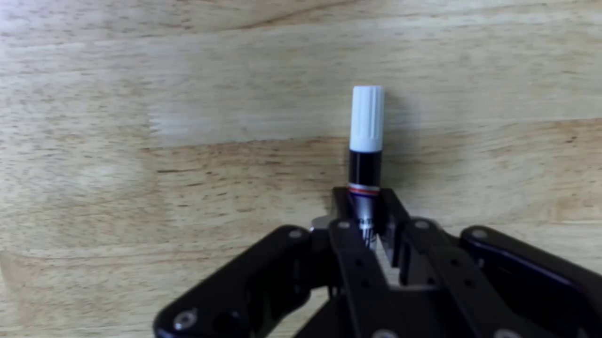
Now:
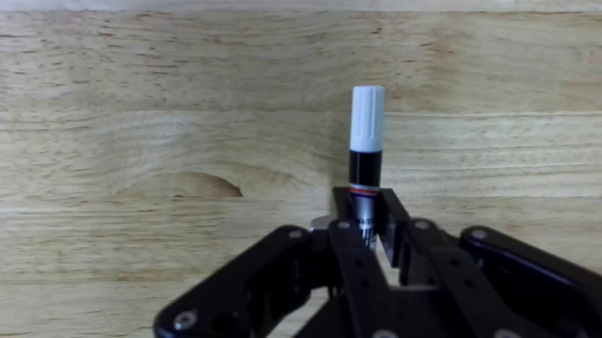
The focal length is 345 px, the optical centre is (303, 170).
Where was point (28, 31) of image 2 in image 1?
[194, 165]
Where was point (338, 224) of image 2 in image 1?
on the gripper
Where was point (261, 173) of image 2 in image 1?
hidden
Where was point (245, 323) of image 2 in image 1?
on the gripper
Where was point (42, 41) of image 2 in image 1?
[208, 174]
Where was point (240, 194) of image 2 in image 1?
hidden
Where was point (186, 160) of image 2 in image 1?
hidden
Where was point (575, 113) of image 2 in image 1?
out of view
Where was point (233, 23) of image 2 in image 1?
[411, 143]
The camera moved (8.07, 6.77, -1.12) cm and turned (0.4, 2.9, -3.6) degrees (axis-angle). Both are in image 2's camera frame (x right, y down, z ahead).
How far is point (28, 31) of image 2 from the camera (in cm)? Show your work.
Same point in image 1: (194, 165)
Lens distortion: small
Without the rotation = (194, 165) rotated by (-0.4, -2.9, 3.6) degrees = (175, 160)
Parallax in x = 175 - 28 = 147 px
Pixels from centre = 175 - 303 = -128 px
Depth = (focal length · move right - pixels from centre · move ahead) / parallax = (345 · 8.07 - (-128) · (-1.12)) / 147 = (2784.15 - 143.36) / 147 = 2640.79 / 147 = 18.0 cm
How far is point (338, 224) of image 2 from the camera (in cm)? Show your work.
Same point in image 1: it moves with the camera, so can't triangulate
Depth by eye ≈ 12.8 cm
